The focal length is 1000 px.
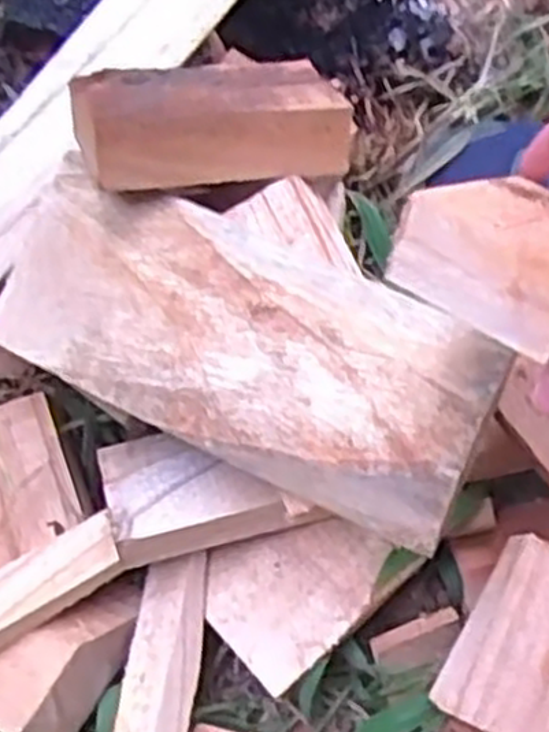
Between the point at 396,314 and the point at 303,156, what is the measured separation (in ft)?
0.35

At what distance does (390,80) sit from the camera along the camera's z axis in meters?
0.70

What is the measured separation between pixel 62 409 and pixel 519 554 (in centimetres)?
28.8

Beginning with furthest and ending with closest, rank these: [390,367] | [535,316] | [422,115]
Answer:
[422,115], [390,367], [535,316]

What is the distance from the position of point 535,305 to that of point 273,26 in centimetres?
42.1

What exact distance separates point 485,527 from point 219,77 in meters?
0.31

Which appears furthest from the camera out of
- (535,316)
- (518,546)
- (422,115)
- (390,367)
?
(422,115)

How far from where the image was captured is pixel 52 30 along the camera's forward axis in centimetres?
60.3

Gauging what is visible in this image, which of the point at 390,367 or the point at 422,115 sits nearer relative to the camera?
the point at 390,367

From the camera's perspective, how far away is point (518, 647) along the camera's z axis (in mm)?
553

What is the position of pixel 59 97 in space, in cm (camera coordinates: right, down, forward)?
(-12.5, -15.6, 59.8)

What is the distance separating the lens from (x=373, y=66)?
2.327ft

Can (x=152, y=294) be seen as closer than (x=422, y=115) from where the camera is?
Yes

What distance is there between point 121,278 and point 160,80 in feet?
0.36

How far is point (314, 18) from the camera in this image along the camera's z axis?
707mm

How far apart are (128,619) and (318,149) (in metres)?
0.29

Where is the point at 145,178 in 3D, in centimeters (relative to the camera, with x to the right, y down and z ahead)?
(-6.6, -9.6, 52.5)

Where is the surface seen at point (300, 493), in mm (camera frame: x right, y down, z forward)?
(14, 66, 515)

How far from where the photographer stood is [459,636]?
22.32 inches

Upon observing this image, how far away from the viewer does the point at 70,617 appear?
1.916ft

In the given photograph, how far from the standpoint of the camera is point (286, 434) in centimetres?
51.0

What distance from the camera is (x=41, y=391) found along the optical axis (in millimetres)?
606
